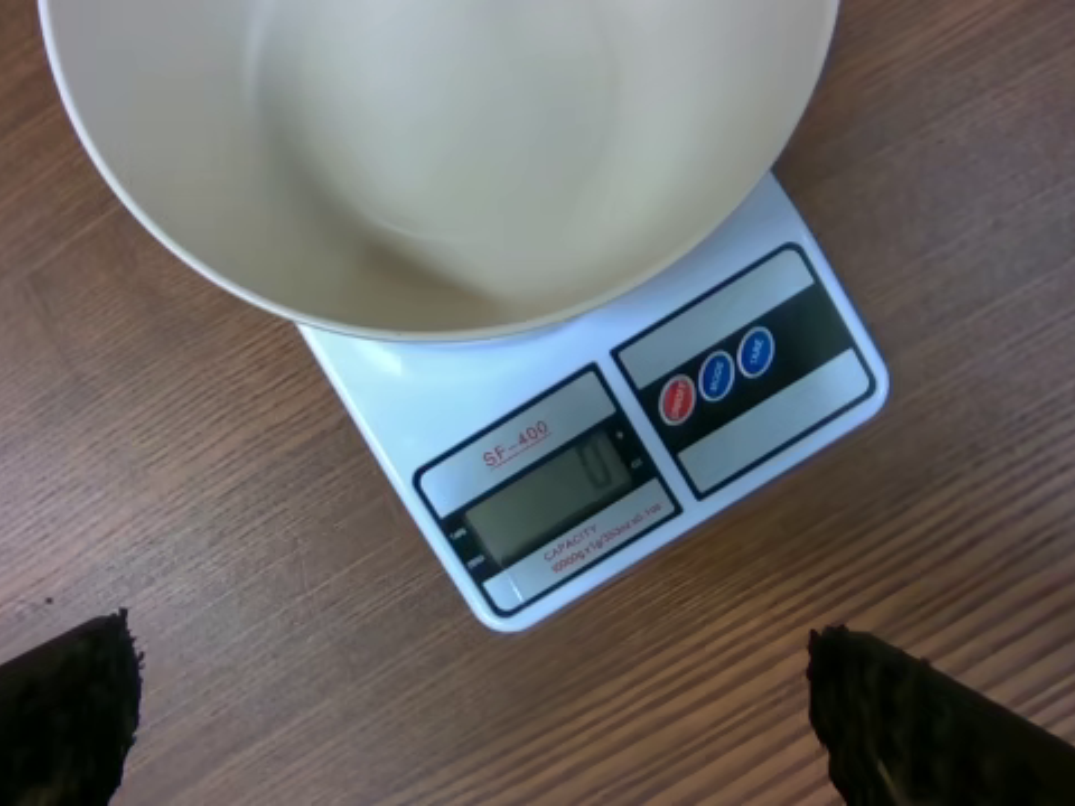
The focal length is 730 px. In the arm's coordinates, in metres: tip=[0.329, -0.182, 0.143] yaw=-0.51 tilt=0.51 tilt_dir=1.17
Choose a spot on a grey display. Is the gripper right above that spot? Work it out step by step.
Grey display: at (576, 482)
Where the gripper would land: (511, 533)
Offset right in the picture ≈ 0.020 m
Offset up in the picture ≈ 0.016 m
Picture right, in the arm's axes = (cos(yaw), sin(yaw)) = (cos(-0.51), sin(-0.51)) = (0.873, -0.488)
Picture up, in the arm's axes = (-sin(yaw), cos(yaw)) = (0.488, 0.873)
Move = offset right * picture right + offset up * picture up = 0.020 * (0.873, -0.488) + 0.016 * (0.488, 0.873) = (0.025, 0.004) m
Goal = tip + move = (0.329, -0.182) + (0.025, 0.004) = (0.354, -0.178) m
Length of the move = sqrt(0.025^2 + 0.004^2) = 0.025 m
Lined up (within 0.02 m)? 0.025 >= 0.02, so no
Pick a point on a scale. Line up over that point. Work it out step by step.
Scale: at (567, 439)
Where the gripper would land: (511, 533)
Offset right in the picture ≈ 0.017 m
Offset up in the picture ≈ 0.029 m
Picture right, in the arm's axes = (cos(yaw), sin(yaw)) = (cos(-0.51), sin(-0.51)) = (0.873, -0.488)
Picture up, in the arm's axes = (-sin(yaw), cos(yaw)) = (0.488, 0.873)
Move = offset right * picture right + offset up * picture up = 0.017 * (0.873, -0.488) + 0.029 * (0.488, 0.873) = (0.029, 0.017) m
Goal = tip + move = (0.329, -0.182) + (0.029, 0.017) = (0.358, -0.165) m
Length of the move = sqrt(0.029^2 + 0.017^2) = 0.034 m
Already lined up (within 0.02 m)? 0.034 >= 0.02, so no
